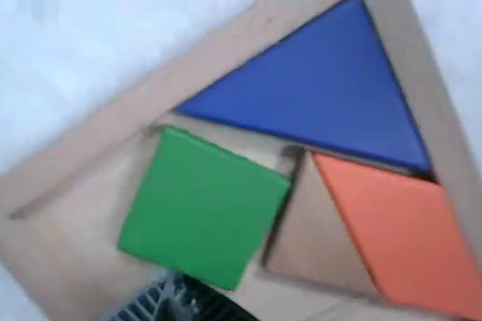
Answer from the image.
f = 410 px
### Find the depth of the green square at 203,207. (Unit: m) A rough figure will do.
Somewhere near 0.11 meters.

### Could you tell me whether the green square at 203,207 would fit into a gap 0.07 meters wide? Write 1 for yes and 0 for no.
1

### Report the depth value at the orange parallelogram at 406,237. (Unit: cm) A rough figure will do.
Somewhere near 11 centimeters.

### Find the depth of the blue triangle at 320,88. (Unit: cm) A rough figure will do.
It's about 10 centimeters away.

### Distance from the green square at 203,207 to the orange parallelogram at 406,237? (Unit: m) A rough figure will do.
It comes to 0.05 meters.

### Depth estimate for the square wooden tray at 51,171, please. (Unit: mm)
I'd estimate 109 millimeters.

